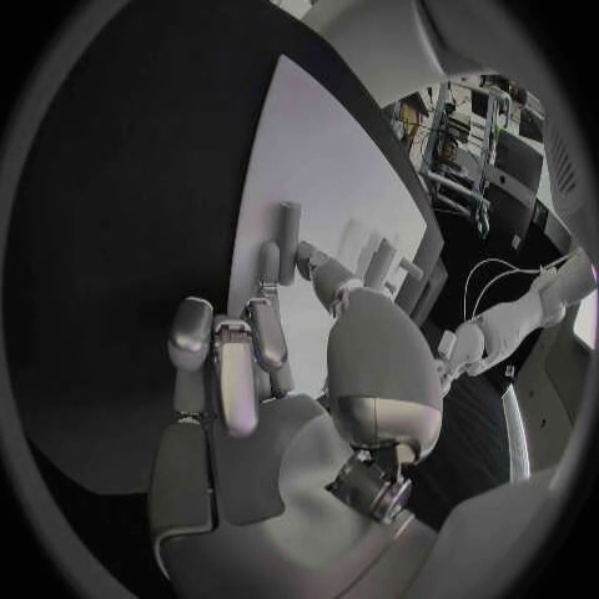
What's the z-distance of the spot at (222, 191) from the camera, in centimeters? 9.1 cm
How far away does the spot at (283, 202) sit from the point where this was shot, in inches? 4.2 in
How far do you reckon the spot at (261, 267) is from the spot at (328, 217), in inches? 2.7 in
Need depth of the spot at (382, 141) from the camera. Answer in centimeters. 12.8 cm
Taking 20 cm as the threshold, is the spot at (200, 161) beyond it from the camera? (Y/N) N
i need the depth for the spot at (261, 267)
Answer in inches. 4.7 in
